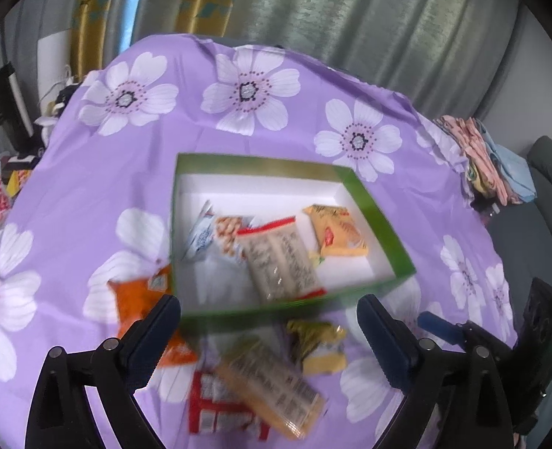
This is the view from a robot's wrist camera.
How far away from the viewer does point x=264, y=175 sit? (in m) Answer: 0.324
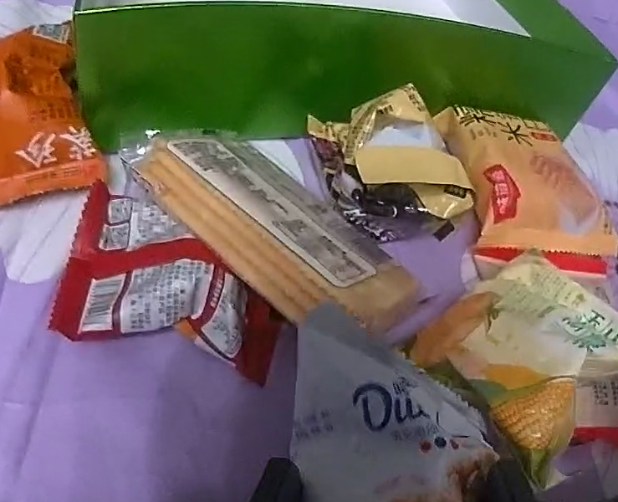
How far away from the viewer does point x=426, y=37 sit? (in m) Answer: 0.209
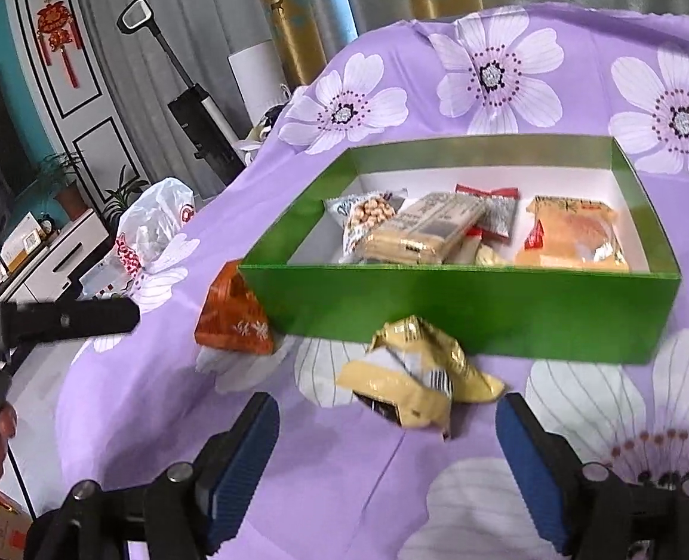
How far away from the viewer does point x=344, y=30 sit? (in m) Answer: 0.955
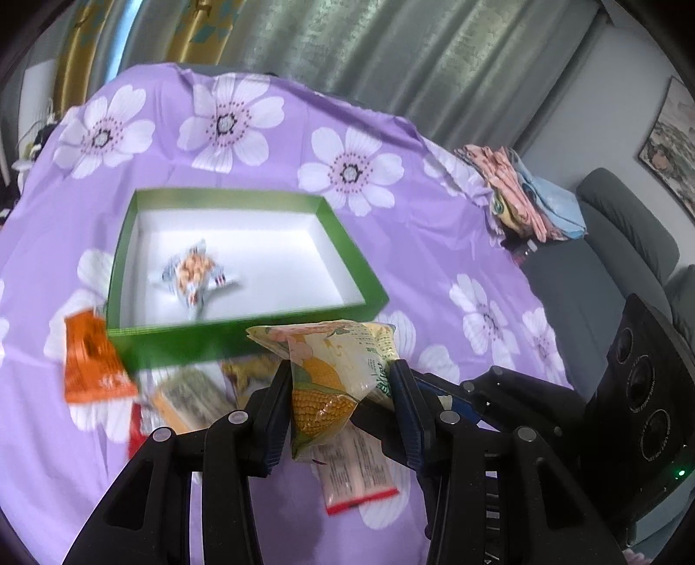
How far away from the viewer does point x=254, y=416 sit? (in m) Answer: 0.082
